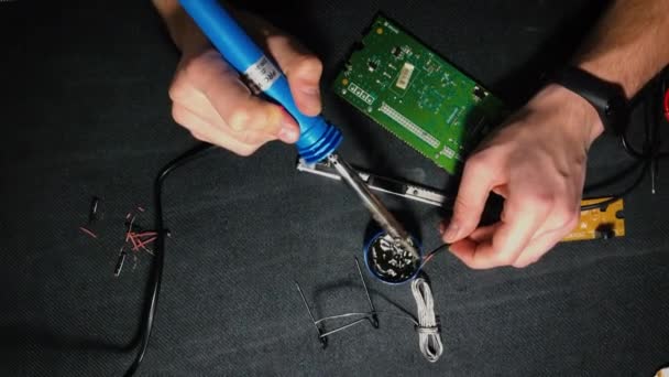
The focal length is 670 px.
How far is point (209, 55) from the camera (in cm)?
49.1
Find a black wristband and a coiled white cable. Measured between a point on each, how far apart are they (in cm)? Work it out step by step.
Black wristband: at (598, 97), depth ~ 56.7 cm
Coiled white cable: at (427, 321), depth ~ 63.7 cm
Offset across the image ~ 24.3 cm
Depth offset = 63.7 - 56.7 = 7.0 cm
Distance = sqrt(offset across the image**2 + depth offset**2) = sqrt(24.3**2 + 7.0**2) = 25.3 cm
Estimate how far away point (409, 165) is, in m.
0.660
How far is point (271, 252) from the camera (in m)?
0.658
